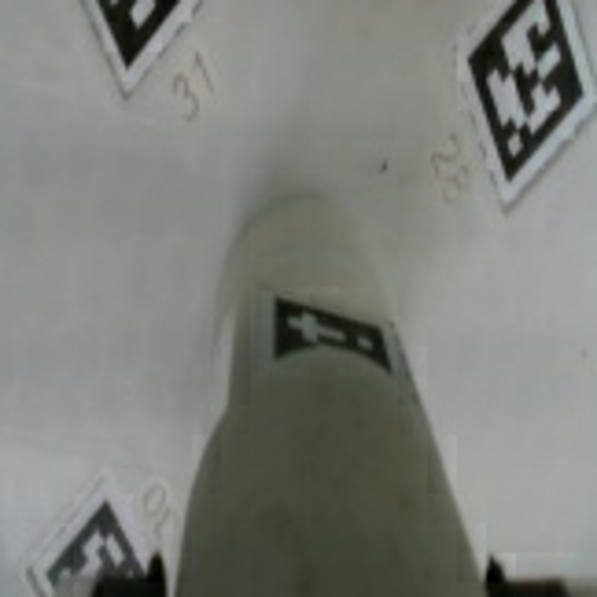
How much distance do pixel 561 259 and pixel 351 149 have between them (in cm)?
5.5

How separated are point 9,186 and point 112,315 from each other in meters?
0.028

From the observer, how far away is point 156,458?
5.76 inches

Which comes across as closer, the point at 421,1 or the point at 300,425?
the point at 300,425

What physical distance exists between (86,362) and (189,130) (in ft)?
0.135

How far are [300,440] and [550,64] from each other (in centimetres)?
9.3

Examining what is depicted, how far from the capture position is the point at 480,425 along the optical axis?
5.96 inches

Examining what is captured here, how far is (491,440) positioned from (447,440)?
0.012 m

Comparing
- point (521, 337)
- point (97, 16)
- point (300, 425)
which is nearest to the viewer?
point (300, 425)

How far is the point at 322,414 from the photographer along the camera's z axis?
3.03 inches

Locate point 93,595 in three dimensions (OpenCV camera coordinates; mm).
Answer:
(-28, 23, 79)

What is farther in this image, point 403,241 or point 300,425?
point 403,241

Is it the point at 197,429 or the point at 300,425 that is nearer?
the point at 300,425

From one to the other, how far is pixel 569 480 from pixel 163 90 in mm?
118

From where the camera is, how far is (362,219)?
5.48 inches

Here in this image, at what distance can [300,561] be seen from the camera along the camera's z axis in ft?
0.207

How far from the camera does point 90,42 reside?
5.03 inches

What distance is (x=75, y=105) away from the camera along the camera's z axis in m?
0.130

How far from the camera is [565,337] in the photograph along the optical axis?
0.148 metres

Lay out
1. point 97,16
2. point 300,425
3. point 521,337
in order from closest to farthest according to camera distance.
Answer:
point 300,425 < point 97,16 < point 521,337

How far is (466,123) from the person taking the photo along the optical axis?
137 millimetres

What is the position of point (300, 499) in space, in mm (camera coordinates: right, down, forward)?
(0, 13, 68)

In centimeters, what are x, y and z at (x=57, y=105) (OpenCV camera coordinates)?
(-5.4, -2.4, 12.9)
